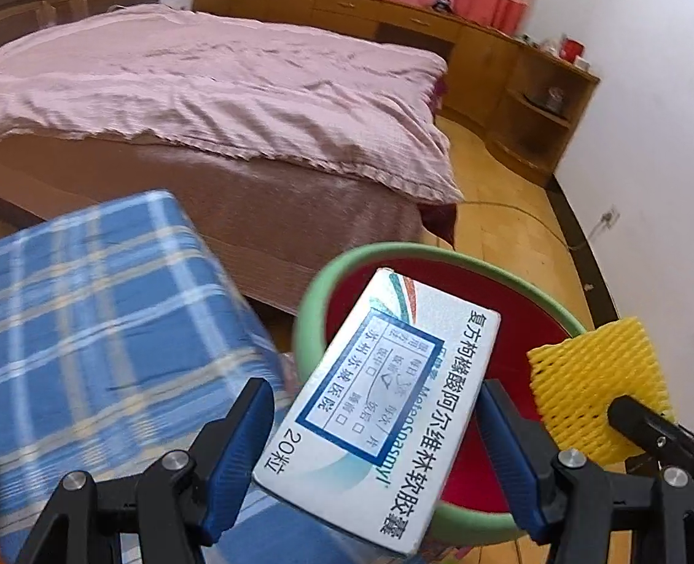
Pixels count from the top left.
What's the distance from my viewpoint to point (159,209) (metres)?
Answer:
0.331 meters or so.
What's the distance from my viewpoint to point (612,390) (metres)?
Answer:
0.156 meters or so.
What's the distance from my viewpoint to point (604,150) (metres)?
Answer:
1.436 meters or so.
What's the distance from my viewpoint to point (328,55) (metres)?
Answer:
1.223 meters or so.
